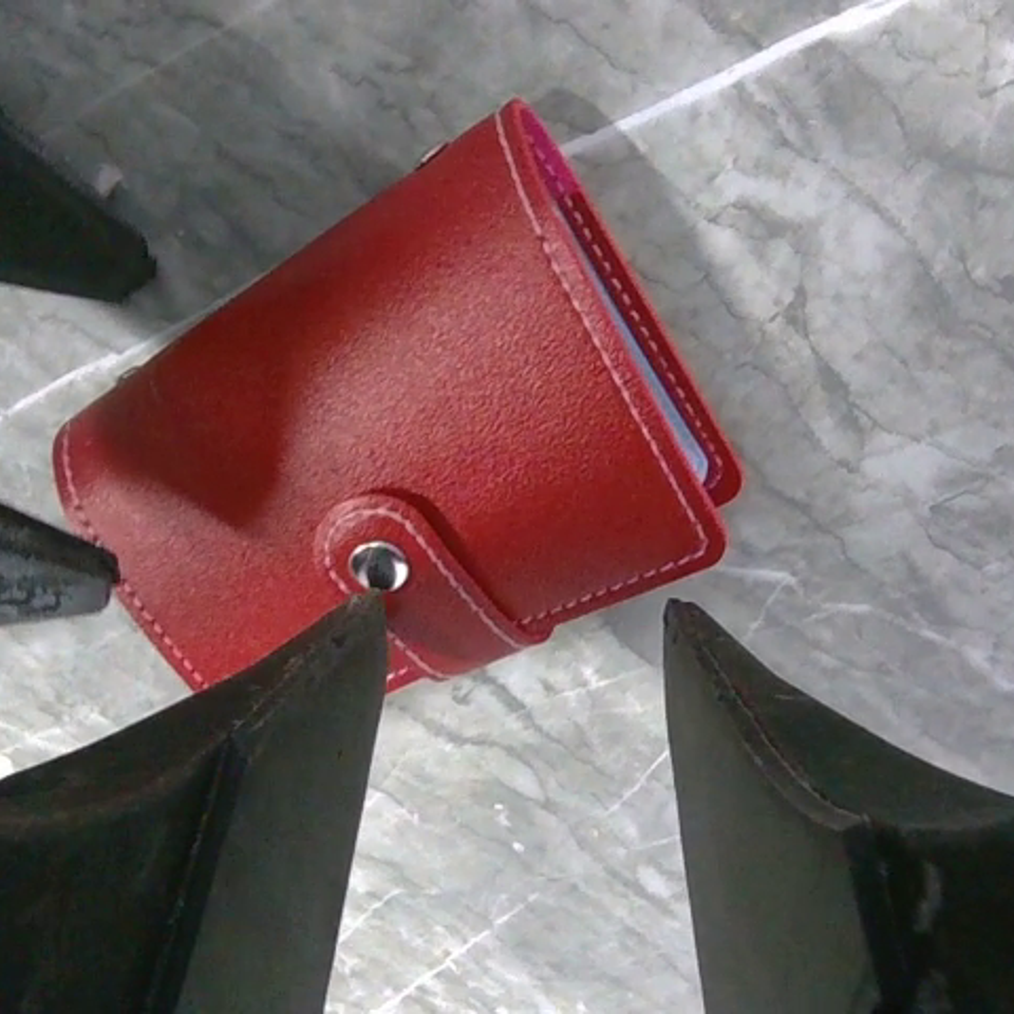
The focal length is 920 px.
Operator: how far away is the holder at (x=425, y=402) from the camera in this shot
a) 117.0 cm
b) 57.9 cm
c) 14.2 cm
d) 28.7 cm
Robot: c)
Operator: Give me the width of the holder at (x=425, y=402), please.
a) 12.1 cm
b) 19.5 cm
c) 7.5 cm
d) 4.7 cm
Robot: c)
